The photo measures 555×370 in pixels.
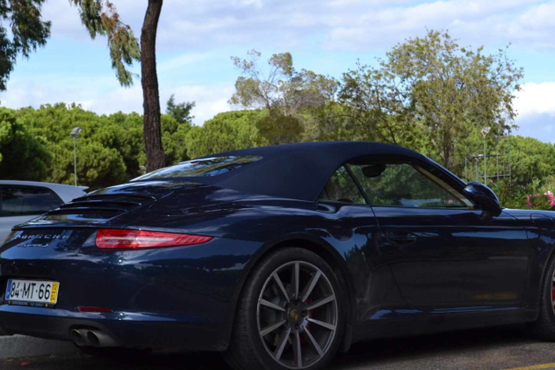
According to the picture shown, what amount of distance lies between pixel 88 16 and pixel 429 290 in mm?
16766

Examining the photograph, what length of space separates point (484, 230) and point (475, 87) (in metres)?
33.7

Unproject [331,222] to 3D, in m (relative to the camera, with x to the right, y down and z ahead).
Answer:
(0.32, 0.23, 5.88)

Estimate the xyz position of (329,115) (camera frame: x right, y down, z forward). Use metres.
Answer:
(2.19, -2.91, 41.52)

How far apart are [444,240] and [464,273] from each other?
293 mm

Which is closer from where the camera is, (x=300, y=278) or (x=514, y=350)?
(x=300, y=278)

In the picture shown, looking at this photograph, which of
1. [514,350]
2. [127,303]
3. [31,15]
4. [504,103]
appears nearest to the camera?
[127,303]

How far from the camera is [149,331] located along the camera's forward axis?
17.3ft

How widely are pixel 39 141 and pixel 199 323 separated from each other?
2469 inches

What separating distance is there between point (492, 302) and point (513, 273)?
0.28 meters

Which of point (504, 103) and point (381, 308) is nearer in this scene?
point (381, 308)

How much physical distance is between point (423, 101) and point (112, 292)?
3493cm

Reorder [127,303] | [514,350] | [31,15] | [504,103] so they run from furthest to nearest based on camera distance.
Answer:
[504,103] → [31,15] → [514,350] → [127,303]

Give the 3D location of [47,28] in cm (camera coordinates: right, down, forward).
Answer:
(-670, -457, 2911)

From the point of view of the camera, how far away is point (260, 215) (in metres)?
5.62

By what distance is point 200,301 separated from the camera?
17.5 ft

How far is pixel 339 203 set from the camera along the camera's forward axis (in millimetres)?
6070

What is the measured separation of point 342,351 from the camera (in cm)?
606

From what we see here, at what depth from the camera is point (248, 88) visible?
71638mm

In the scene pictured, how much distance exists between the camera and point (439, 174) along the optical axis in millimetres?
6824

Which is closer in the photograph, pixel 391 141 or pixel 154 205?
pixel 154 205

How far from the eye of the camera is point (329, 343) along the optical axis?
583 cm

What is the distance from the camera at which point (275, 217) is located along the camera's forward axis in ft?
18.5
